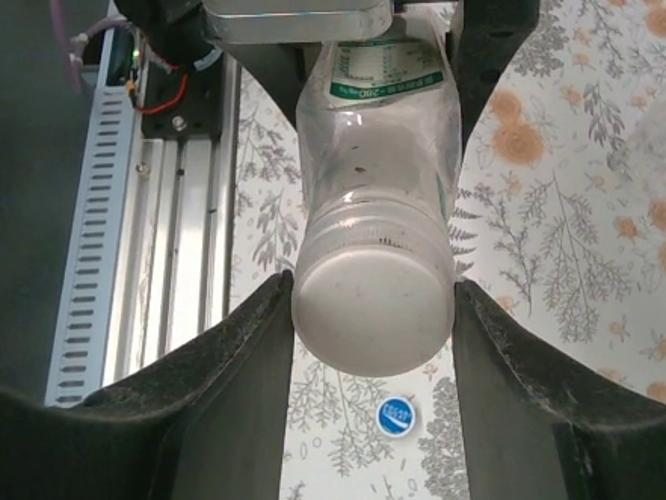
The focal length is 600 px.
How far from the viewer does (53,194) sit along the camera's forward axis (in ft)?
1.742

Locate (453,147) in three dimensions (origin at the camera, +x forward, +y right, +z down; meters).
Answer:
(0.199, 0.041, -0.035)

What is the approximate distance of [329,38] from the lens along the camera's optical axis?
0.133m

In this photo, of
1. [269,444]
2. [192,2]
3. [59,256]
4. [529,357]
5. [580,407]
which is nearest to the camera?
[580,407]

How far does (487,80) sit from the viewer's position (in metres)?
0.206

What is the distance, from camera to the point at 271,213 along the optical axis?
20.20 inches

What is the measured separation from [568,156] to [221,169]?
0.312 metres

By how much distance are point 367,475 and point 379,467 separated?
10 mm

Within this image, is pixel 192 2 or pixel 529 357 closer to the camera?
pixel 529 357

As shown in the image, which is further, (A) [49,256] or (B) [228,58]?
(B) [228,58]

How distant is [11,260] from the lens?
510 mm

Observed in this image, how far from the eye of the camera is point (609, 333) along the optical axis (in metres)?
0.461

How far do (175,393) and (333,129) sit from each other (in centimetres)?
12.8

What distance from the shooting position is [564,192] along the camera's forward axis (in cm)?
50.6

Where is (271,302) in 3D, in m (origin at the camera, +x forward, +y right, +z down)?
(0.125, -0.013, 0.011)

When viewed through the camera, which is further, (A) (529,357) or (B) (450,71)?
(B) (450,71)

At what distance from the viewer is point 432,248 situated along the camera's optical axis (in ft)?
0.462

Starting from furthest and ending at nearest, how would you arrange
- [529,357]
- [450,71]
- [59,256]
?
1. [59,256]
2. [450,71]
3. [529,357]

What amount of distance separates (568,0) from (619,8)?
5.4 centimetres

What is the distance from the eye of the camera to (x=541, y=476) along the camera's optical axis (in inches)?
2.72

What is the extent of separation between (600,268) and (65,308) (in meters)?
0.436

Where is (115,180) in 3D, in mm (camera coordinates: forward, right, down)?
(532, -189, -61)
